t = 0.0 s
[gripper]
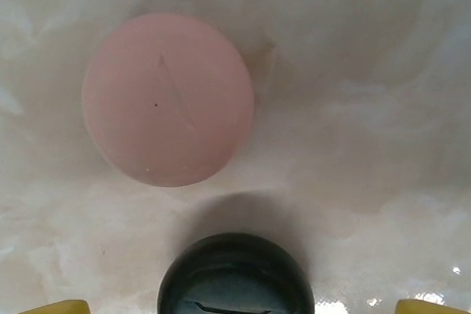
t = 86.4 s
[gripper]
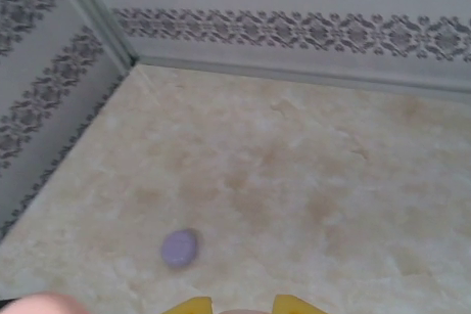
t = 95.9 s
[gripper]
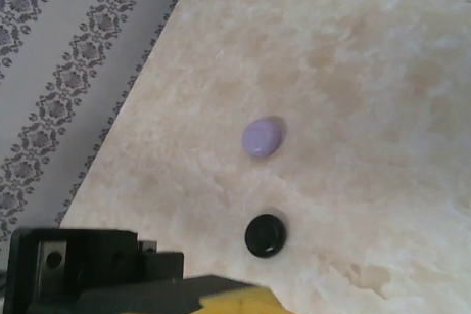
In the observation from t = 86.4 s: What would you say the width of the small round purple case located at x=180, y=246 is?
About 5.1 cm
